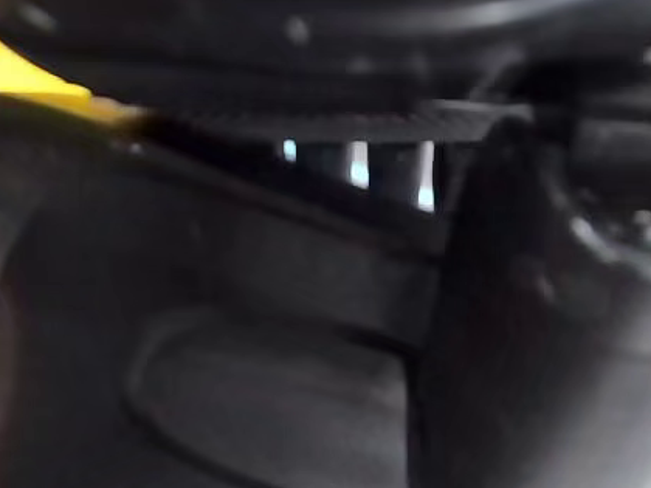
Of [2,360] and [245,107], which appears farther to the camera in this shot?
[2,360]

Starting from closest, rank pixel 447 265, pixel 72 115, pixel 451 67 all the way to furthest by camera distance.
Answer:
pixel 451 67, pixel 447 265, pixel 72 115

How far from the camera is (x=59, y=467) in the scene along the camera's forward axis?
0.137 meters

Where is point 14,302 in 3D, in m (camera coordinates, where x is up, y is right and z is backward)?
(-0.014, -0.076, -0.122)

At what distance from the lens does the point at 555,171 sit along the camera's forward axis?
4.7cm

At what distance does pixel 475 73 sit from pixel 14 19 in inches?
2.04

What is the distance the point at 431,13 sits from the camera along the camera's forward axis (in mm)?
45

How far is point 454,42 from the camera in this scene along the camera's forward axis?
47 millimetres

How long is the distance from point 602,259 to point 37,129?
0.342 ft

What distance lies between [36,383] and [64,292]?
3.1 cm

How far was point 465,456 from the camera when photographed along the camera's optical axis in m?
0.062

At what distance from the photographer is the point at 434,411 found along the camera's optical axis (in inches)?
2.75

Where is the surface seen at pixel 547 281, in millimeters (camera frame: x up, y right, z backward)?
(-4, 23, -46)

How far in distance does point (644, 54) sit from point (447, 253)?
0.037 meters

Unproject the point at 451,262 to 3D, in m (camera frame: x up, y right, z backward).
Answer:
(-0.003, 0.019, -0.068)

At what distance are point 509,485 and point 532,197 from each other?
36mm

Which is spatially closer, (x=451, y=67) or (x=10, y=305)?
(x=451, y=67)

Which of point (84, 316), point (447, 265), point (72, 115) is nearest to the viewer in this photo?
point (447, 265)

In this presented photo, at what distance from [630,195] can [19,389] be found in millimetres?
147

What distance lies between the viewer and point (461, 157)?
79 millimetres

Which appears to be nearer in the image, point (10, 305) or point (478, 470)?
point (478, 470)

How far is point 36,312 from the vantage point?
0.397 feet

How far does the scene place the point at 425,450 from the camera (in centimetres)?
7.2
